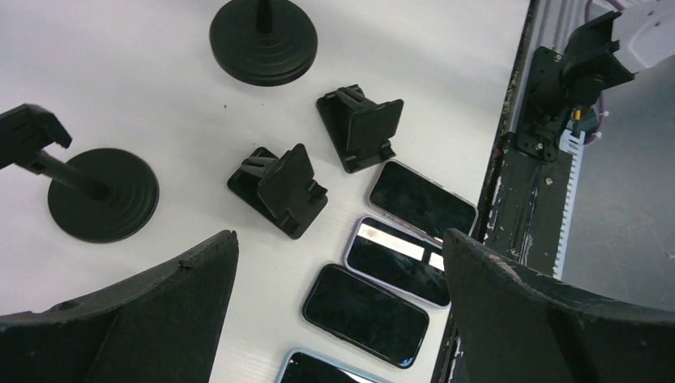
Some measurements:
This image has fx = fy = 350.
Question: How far is the surface at 279,131 beyond the surface at 486,264 as seen from the camera?
Answer: 366mm.

Question: Estimate the camera's range to the surface at 475,67.
Answer: 551mm.

Question: So how far away from us is the surface at 84,180 in this picture?
Answer: 355mm.

